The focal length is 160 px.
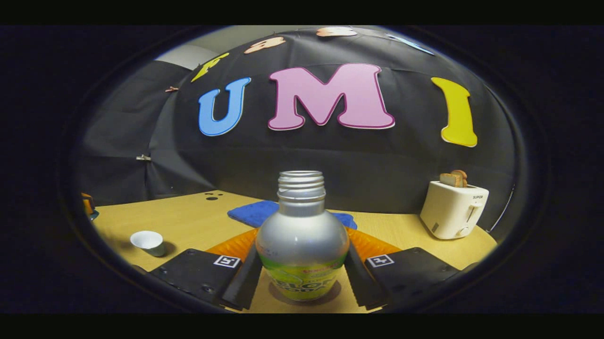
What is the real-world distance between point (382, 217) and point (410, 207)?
111 mm

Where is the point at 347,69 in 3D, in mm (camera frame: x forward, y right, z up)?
(337, 136, 368)

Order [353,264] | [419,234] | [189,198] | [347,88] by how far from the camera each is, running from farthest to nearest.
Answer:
1. [189,198]
2. [347,88]
3. [419,234]
4. [353,264]

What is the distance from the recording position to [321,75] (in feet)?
1.209

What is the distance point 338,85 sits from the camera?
0.363 metres

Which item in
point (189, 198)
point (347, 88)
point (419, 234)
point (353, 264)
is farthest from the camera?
point (189, 198)

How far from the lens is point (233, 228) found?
323 mm

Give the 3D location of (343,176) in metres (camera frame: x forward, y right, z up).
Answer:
(0.440, 0.123, -0.011)

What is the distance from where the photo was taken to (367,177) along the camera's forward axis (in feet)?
1.369

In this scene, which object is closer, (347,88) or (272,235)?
(272,235)

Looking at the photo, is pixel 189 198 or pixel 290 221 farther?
pixel 189 198

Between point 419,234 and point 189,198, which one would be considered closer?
point 419,234

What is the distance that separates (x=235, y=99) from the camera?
45.5 cm

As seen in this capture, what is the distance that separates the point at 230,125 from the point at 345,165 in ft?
1.453

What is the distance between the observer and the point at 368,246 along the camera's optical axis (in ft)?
0.296

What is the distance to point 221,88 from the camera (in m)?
0.459

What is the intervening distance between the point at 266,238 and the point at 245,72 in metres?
0.621

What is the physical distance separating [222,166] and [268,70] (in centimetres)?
47.8

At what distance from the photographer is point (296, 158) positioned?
0.470 m

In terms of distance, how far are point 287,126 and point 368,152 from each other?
263mm

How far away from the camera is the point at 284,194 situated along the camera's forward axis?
8.3 centimetres

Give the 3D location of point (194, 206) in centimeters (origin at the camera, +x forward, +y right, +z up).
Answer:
(42.2, -39.3, -13.5)

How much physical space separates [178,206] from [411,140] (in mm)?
816
